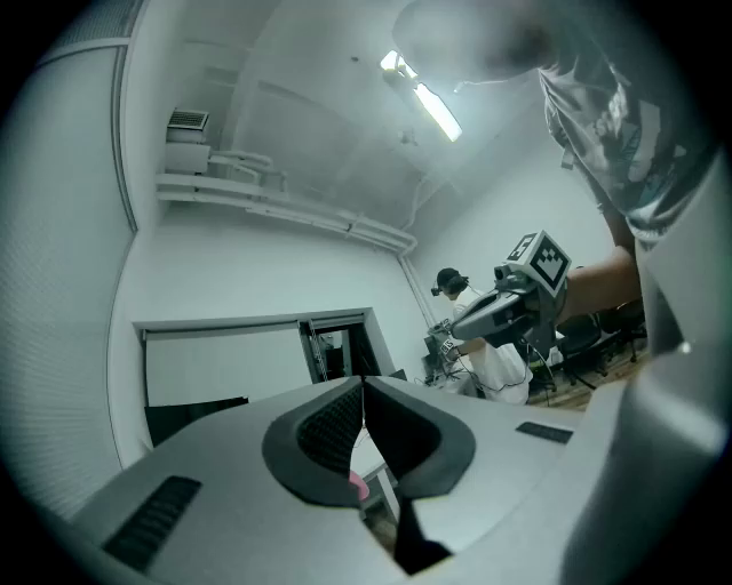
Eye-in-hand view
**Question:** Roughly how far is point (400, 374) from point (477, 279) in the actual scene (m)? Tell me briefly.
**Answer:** About 1.72 meters.

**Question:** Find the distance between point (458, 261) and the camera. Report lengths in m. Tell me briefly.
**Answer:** Close to 2.43 meters.

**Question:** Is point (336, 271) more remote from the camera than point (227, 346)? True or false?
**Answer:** True.

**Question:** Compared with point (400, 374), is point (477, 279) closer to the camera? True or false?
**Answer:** False.

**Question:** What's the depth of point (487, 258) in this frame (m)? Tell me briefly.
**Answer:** Roughly 2.08 meters.

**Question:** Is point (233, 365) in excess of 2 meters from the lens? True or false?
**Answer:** False.

